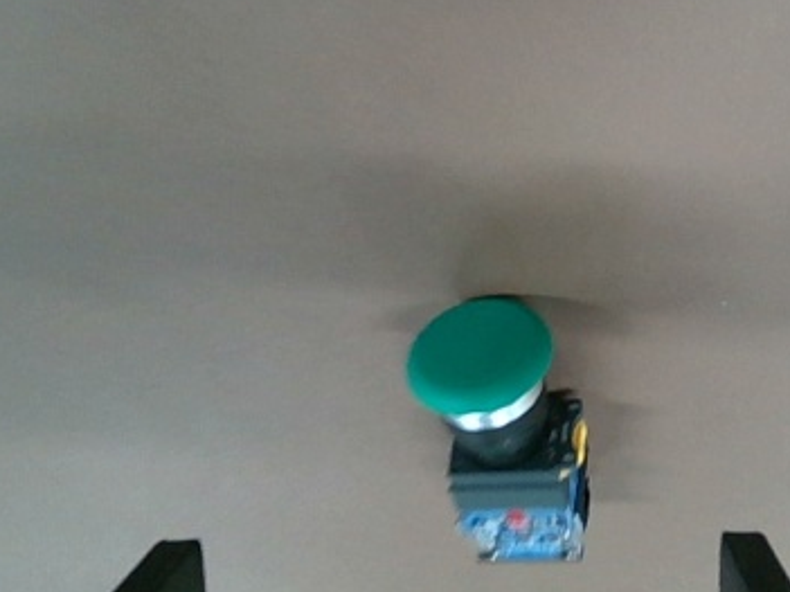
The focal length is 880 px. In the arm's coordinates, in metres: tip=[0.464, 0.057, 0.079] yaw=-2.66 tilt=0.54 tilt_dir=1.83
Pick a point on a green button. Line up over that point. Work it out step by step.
Green button: at (487, 350)
Going straight down, the gripper lands at: (524, 272)
Error right in the picture ≈ -0.007 m
Error up in the picture ≈ -0.012 m
Picture right, in the arm's axes = (cos(yaw), sin(yaw)) = (cos(-2.66), sin(-2.66)) = (-0.886, -0.463)
Picture up, in the arm's axes = (-sin(yaw), cos(yaw)) = (0.463, -0.886)
Move = error right × picture right + error up × picture up = -0.007 × (-0.886, -0.463) + (-0.012) × (0.463, -0.886) = (0.001, 0.014) m
New position = tip + move = (0.464, 0.057) + (0.001, 0.014) = (0.465, 0.071) m
Length of the move = √(0.001² + 0.014²) = 0.014 m
Lined up before moving (within 0.02 m)? 0.014 < 0.02, so yes
